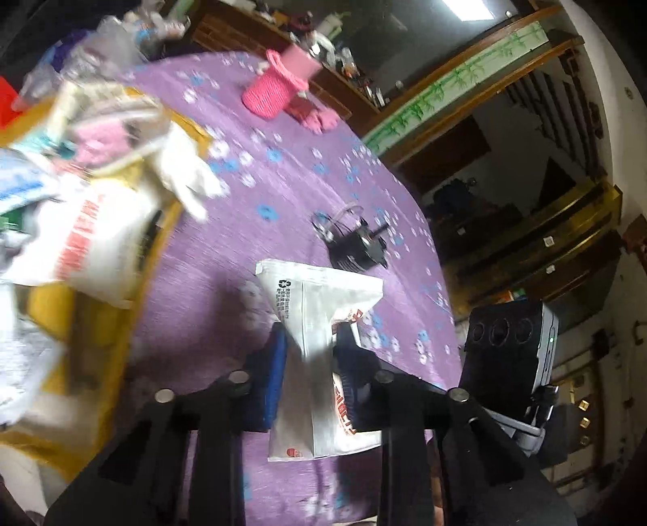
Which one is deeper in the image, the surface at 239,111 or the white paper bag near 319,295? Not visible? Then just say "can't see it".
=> The surface at 239,111
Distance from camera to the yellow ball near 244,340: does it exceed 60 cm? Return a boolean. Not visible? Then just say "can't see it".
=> can't see it
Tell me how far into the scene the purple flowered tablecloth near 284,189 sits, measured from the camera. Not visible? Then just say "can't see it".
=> About 32.8 cm
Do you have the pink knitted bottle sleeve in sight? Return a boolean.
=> True
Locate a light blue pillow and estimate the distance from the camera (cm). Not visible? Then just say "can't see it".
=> can't see it
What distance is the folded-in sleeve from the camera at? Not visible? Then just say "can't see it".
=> can't see it
